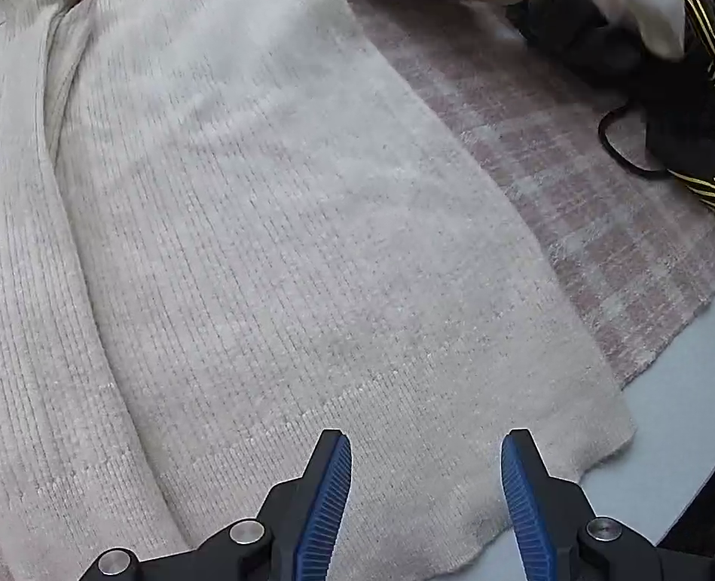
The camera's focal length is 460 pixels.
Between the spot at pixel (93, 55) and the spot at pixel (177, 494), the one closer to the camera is the spot at pixel (177, 494).
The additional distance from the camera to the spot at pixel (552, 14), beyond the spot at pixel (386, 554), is 92 millimetres.
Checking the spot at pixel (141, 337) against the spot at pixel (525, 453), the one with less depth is the spot at pixel (525, 453).
